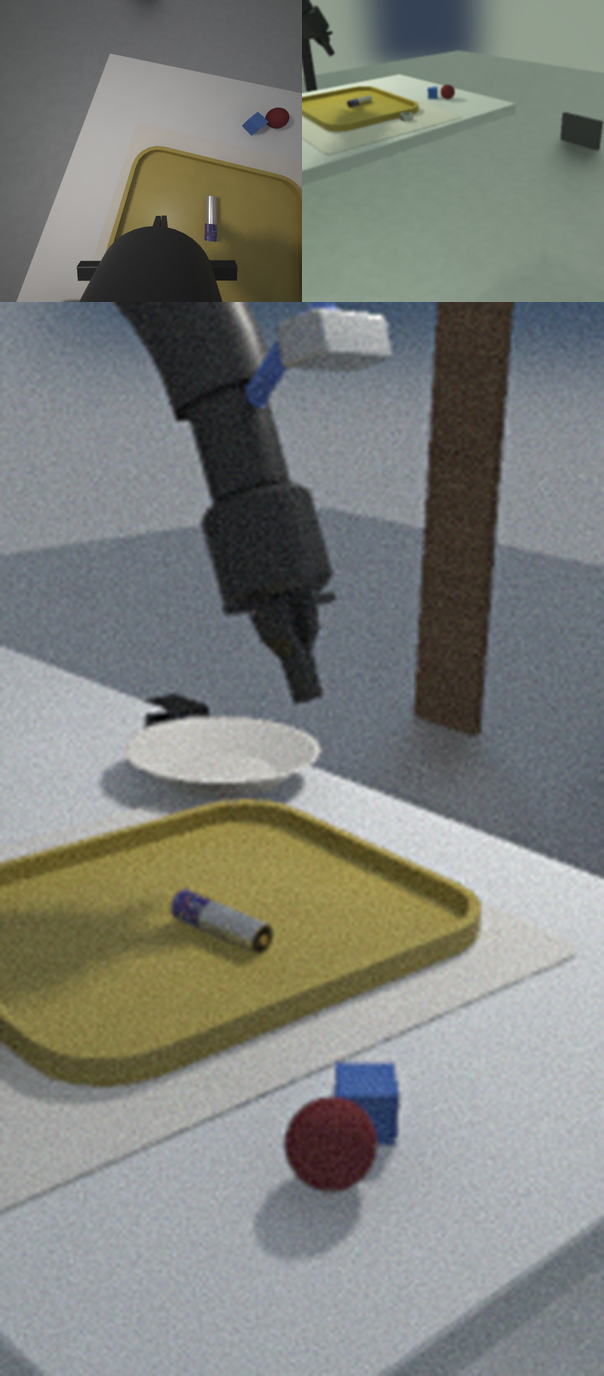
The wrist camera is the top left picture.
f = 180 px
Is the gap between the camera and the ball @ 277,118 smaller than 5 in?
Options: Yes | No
No
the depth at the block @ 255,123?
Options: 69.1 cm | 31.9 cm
31.9 cm
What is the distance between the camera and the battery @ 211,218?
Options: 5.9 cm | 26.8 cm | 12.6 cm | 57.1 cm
26.8 cm
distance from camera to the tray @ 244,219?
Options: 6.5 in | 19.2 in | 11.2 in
11.2 in
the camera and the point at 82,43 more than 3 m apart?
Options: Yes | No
No
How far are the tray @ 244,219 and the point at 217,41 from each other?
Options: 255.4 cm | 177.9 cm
177.9 cm
